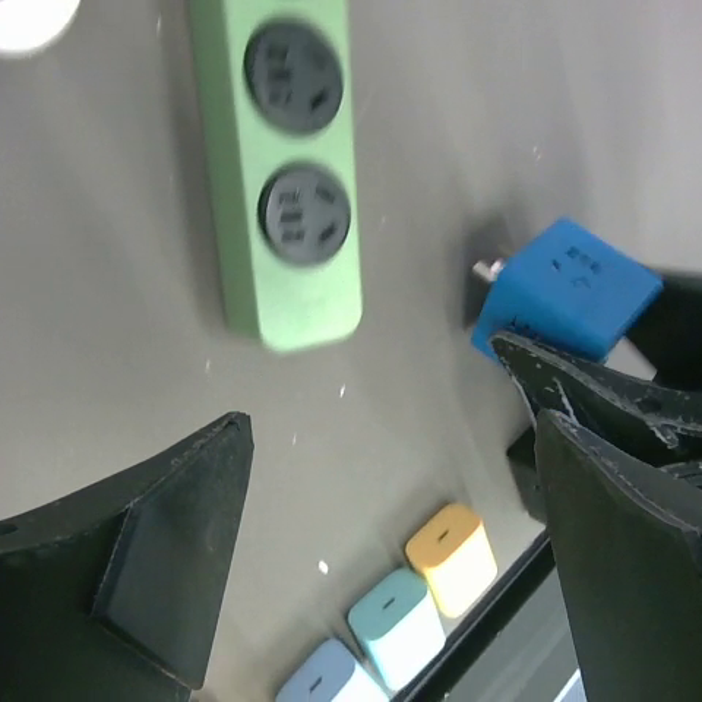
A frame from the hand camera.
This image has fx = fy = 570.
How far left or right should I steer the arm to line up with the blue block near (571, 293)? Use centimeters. Right: 8.0 cm
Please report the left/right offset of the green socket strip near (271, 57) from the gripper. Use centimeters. Left: 3.9 cm
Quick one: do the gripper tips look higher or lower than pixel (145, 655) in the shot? Higher
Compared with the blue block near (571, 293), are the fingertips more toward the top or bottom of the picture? Bottom
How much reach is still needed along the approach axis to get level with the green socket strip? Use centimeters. 10.6 cm
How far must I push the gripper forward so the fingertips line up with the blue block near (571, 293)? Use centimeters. 10.5 cm
